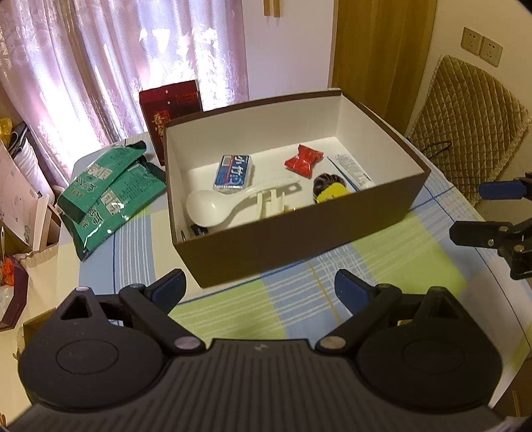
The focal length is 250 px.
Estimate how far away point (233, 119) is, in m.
0.41
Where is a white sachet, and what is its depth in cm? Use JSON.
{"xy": [351, 171], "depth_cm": 43.9}
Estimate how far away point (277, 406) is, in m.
0.04
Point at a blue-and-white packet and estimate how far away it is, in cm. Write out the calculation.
Location: (234, 173)
Edges: (216, 171), (250, 176)
Size in the image = √((250 − 216)² + (176 − 171)²) = 34 px
True size ≈ 5.8 cm
Distance = focal length × true size ÷ size in the image = 250 × 5.8 ÷ 34 = 42.6 cm
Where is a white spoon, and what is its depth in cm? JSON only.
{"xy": [229, 203], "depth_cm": 38.4}
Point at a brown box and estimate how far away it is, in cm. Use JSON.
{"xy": [299, 233], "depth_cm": 27.9}
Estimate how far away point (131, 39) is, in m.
0.93
